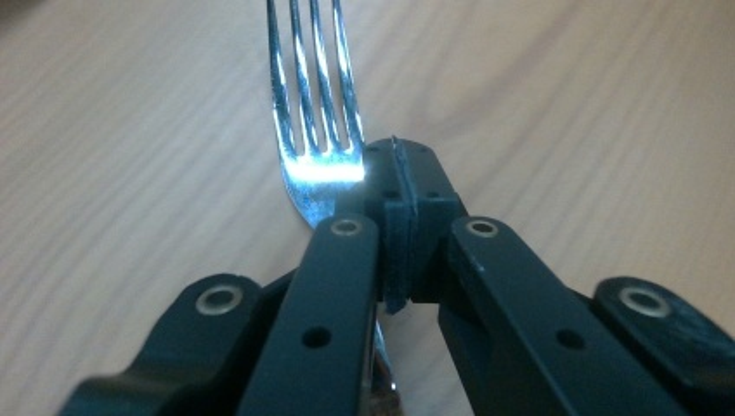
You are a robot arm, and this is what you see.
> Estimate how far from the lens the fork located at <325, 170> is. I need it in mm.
94
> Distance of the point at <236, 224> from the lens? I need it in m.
0.10
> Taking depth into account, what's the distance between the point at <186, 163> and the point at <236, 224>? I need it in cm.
2
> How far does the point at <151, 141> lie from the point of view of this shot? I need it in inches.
4
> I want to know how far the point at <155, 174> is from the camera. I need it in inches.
4
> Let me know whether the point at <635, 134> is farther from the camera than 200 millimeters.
nope
